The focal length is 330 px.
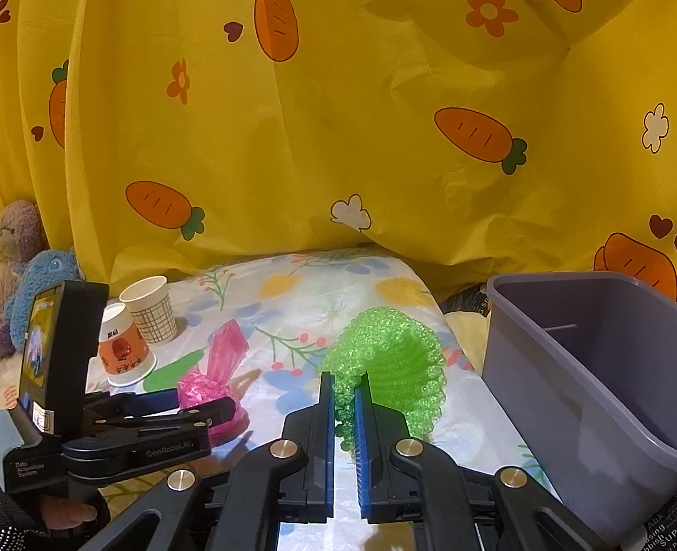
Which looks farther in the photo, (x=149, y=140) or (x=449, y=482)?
(x=149, y=140)

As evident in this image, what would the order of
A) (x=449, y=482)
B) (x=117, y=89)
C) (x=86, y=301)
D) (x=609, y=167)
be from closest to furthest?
1. (x=449, y=482)
2. (x=86, y=301)
3. (x=609, y=167)
4. (x=117, y=89)

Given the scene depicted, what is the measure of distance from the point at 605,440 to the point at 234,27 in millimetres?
556

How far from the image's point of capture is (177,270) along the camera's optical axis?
1.883 ft

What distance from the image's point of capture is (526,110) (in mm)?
442

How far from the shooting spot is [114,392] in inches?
12.11

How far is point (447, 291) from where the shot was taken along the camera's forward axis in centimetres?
61.3

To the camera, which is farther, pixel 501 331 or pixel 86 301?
pixel 501 331

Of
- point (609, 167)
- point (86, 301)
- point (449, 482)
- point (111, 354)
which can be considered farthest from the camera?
point (609, 167)

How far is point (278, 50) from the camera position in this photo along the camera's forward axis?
1.186 feet

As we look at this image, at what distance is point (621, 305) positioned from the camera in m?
0.284

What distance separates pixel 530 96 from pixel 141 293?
65.8cm

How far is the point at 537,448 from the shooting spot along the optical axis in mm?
182

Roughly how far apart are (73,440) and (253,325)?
298 millimetres

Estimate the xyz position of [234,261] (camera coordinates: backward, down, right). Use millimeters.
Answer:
(-575, -26, -184)

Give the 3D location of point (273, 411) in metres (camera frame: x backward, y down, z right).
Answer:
(-0.269, 0.116, -0.057)

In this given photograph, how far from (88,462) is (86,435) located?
0.017m

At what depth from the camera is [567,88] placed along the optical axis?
39.5 cm

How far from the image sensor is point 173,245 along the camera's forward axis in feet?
1.911

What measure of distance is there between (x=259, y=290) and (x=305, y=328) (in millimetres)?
141

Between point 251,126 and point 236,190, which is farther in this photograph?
point 236,190

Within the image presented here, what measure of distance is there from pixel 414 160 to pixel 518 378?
39.2 cm

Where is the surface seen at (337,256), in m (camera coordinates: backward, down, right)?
(-0.529, -0.030, -0.001)
